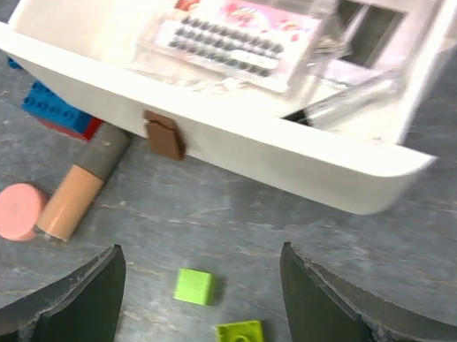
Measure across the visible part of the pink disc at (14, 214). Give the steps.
True size ≈ 5.4 cm
Opposite edges: (6, 238), (26, 184)
Apparent size = sqrt((26 - 6)^2 + (238 - 184)^2) = 58 px
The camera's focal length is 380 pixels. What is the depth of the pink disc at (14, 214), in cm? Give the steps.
Depth = focal length * true size / apparent size = 380 * 5.4 / 58 = 35.4 cm
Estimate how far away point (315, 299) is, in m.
0.103
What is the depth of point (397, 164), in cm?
16.3
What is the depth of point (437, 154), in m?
0.301
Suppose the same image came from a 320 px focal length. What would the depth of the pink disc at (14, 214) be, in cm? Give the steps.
Depth = focal length * true size / apparent size = 320 * 5.4 / 58 = 29.8 cm
